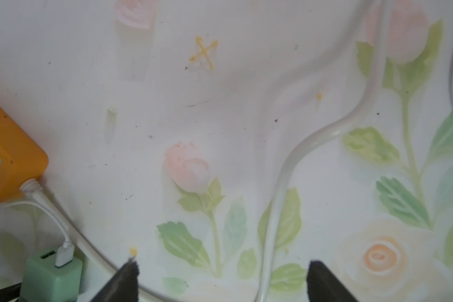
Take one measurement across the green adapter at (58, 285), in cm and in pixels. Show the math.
Actual size: about 4.7 cm
Edge pixels: (22, 278), (78, 290)
Apparent size = sqrt((78 - 22)^2 + (290 - 278)^2) = 57 px
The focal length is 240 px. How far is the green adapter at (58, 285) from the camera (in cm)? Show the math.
Distance from the camera = focal length * actual size / apparent size = 240 * 4.7 / 57 = 19.8 cm
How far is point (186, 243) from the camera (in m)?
0.21
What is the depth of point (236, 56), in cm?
19.5
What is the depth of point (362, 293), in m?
0.19
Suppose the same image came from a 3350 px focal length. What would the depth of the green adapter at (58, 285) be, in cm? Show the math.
Distance from the camera = focal length * actual size / apparent size = 3350 * 4.7 / 57 = 276.2 cm
